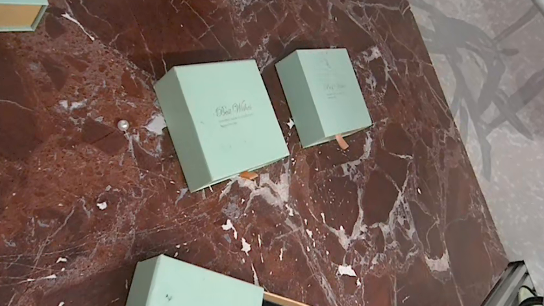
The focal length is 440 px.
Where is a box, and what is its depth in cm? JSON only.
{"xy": [214, 97], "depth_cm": 36.3}
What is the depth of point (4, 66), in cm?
29.2
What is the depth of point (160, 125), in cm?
36.0
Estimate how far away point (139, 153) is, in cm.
34.0
